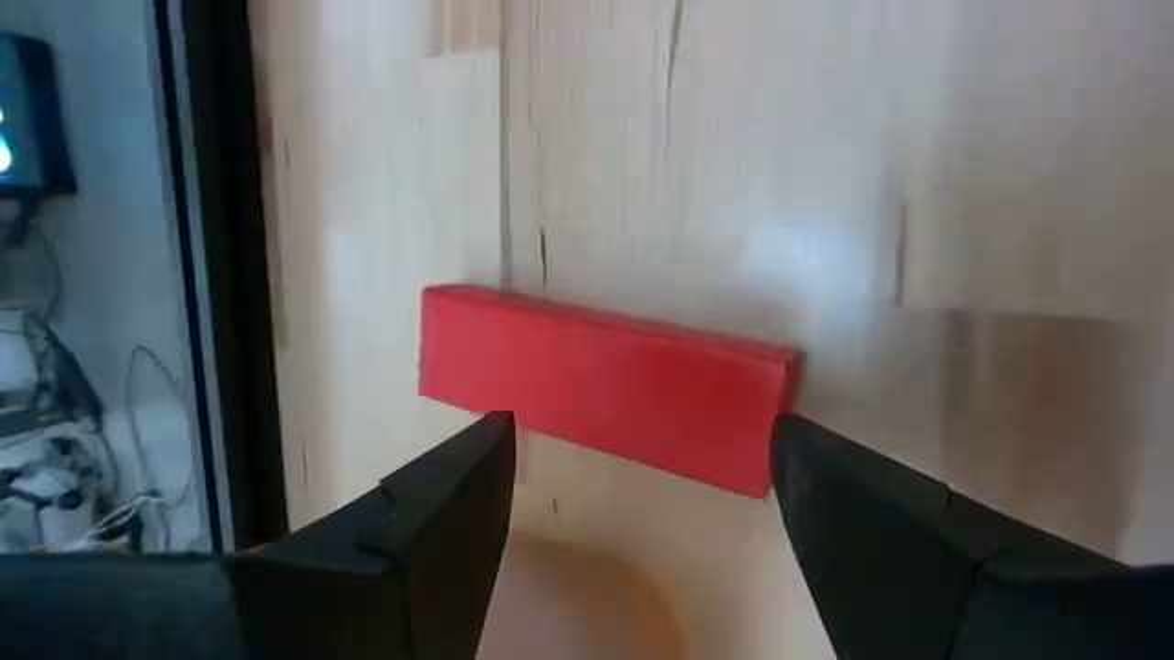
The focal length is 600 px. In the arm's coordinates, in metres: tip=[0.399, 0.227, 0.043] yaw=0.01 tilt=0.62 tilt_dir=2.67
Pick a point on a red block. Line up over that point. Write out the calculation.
Red block: pixel (606, 384)
Going straight down, the gripper lands at: (679, 424)
Gap right in the image ≈ -0.016 m
Gap up in the image ≈ 0.007 m
Image right, in the arm's axes = (cos(yaw), sin(yaw)) = (cos(0.01), sin(0.01)) = (1.000, 0.010)
Image up, in the arm's axes = (-sin(yaw), cos(yaw)) = (-0.010, 1.000)
Move = gap right × image right + gap up × image up = -0.016 × (1.000, 0.010) + 0.007 × (-0.010, 1.000) = (-0.016, 0.007) m
New position = tip + move = (0.399, 0.227) + (-0.016, 0.007) = (0.383, 0.234) m
Length of the move = √((-0.016)² + 0.007²) = 0.017 m
Lined up to begin with (within 0.02 m)? 0.017 < 0.02, so yes
